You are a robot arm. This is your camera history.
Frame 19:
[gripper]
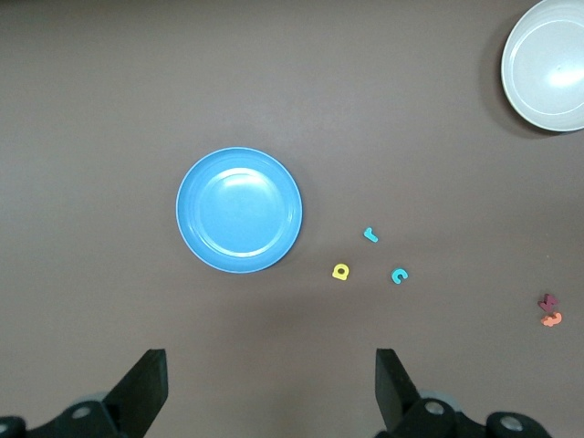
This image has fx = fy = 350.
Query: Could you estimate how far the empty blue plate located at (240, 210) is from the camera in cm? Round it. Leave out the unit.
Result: 57
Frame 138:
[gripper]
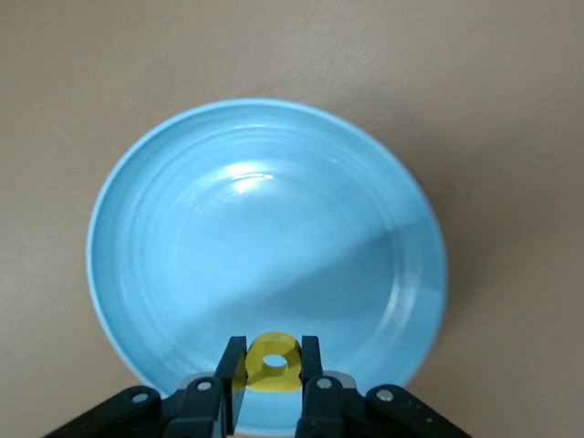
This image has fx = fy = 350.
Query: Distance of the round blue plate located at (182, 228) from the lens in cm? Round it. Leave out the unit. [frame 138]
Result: 21
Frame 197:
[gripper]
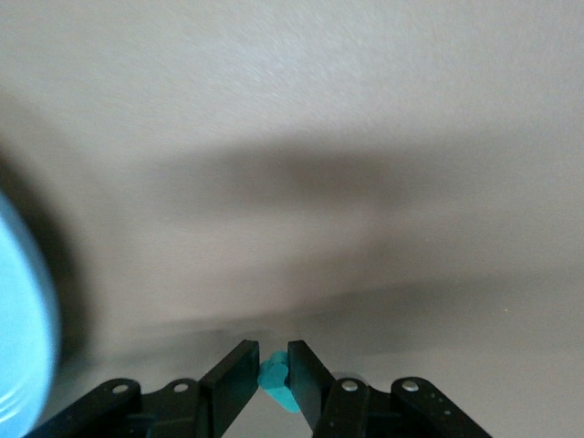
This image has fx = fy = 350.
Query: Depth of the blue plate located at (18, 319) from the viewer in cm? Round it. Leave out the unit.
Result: 16
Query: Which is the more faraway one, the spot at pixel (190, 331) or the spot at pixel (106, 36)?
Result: spot at pixel (190, 331)
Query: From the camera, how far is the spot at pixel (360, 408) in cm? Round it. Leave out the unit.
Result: 10
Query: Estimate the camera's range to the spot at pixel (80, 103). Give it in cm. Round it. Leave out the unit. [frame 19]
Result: 56
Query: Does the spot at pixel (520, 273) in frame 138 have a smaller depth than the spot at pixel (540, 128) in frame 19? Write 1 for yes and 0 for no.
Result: 1
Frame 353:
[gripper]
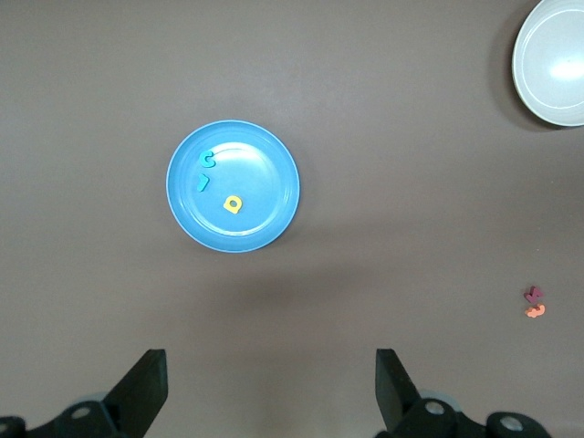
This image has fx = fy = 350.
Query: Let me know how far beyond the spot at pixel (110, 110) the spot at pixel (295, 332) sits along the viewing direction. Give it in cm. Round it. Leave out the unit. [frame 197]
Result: 3
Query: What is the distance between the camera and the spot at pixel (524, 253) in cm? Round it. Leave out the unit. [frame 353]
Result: 59
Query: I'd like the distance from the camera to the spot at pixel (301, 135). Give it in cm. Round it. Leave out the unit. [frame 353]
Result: 54
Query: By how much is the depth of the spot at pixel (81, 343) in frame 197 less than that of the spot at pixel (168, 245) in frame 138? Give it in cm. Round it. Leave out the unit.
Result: 4
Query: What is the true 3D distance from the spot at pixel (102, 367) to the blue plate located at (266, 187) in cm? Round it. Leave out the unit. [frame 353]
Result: 42
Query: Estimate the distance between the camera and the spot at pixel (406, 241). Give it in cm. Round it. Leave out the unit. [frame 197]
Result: 15
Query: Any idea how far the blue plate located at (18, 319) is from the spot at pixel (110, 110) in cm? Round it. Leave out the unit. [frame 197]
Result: 11
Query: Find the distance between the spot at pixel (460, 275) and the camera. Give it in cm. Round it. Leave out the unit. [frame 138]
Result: 21
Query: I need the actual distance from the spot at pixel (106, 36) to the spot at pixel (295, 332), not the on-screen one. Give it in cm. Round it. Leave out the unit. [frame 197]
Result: 15
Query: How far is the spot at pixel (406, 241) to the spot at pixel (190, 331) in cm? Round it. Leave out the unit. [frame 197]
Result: 11
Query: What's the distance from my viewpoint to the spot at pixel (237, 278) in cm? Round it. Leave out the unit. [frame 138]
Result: 22
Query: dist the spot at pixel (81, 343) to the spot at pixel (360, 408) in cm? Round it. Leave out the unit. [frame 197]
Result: 15
